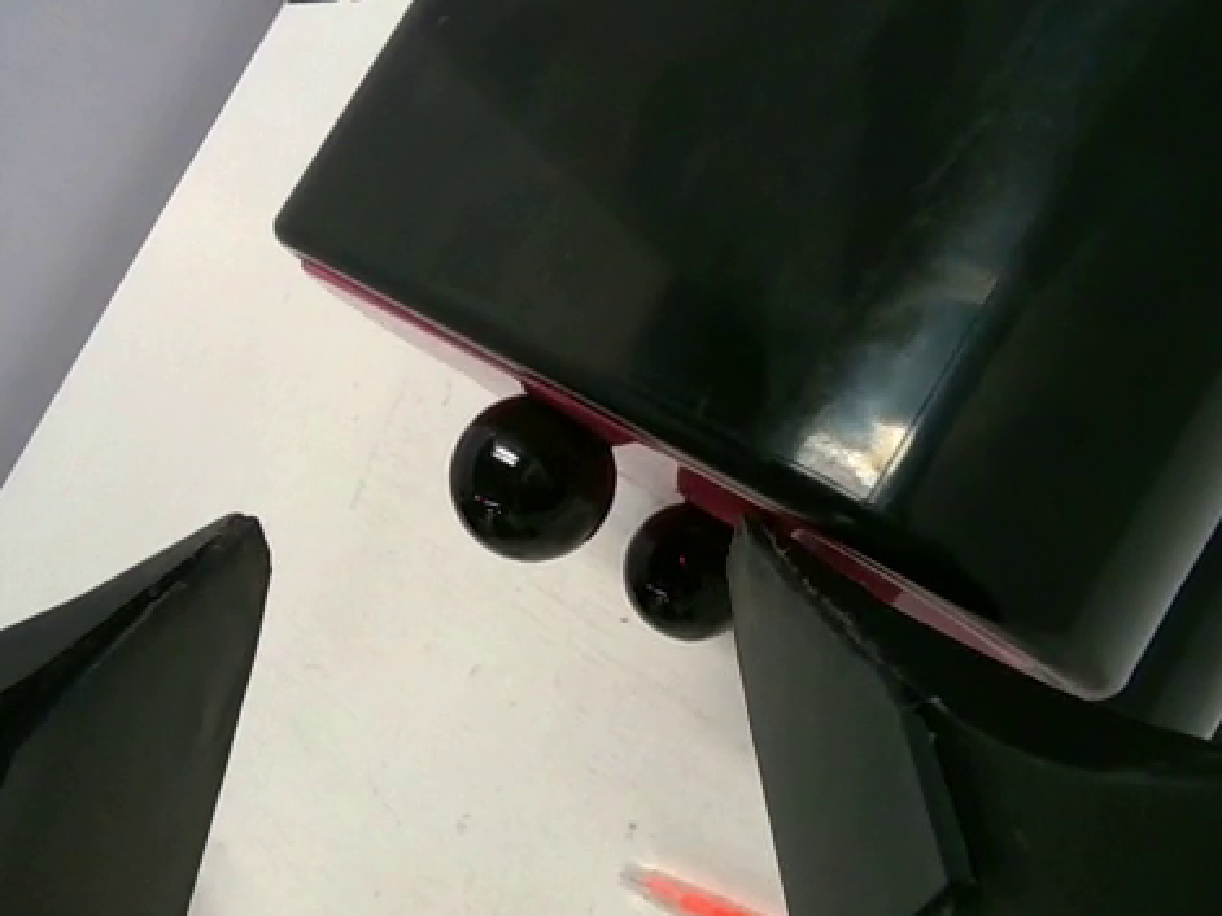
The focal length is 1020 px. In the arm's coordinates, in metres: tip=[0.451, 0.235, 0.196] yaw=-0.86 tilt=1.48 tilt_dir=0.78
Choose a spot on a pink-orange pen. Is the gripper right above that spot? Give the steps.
Pink-orange pen: at (714, 914)
Where the gripper would land: (497, 543)
Offset right in the image ≈ -0.063 m (measured in the arm's xy plane; from this camera angle, the point appears right of the landing spot)
Offset up in the image ≈ -0.027 m
Image right, in the arm's axes = (cos(yaw), sin(yaw)) = (cos(-0.86), sin(-0.86)) = (0.652, -0.758)
Image up, in the arm's axes = (-sin(yaw), cos(yaw)) = (0.758, 0.652)
Move = offset right · image right + offset up · image up = -0.063 · (0.652, -0.758) + (-0.027) · (0.758, 0.652) = (-0.062, 0.030) m
New position = tip + move = (0.451, 0.235) + (-0.062, 0.030) = (0.389, 0.265) m
Length of the move = √((-0.062)² + 0.030²) = 0.069 m
Lined up (within 0.02 m)? 0.069 ≥ 0.02, so no
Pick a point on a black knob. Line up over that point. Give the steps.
Black knob: at (530, 478)
Where the gripper would land: (497, 543)
Offset right in the image ≈ -0.006 m (measured in the arm's xy plane; from this camera angle, the point appears right of the landing spot)
Offset up in the image ≈ 0.019 m
Image right, in the arm's axes = (cos(yaw), sin(yaw)) = (cos(-0.86), sin(-0.86)) = (0.652, -0.758)
Image up, in the arm's axes = (-sin(yaw), cos(yaw)) = (0.758, 0.652)
Move = offset right · image right + offset up · image up = -0.006 · (0.652, -0.758) + 0.019 · (0.758, 0.652) = (0.010, 0.017) m
New position = tip + move = (0.451, 0.235) + (0.010, 0.017) = (0.461, 0.252) m
Length of the move = √(0.010² + 0.017²) = 0.01972 m
Lined up before moving (within 0.02 m)? 0.01972 < 0.02, so yes
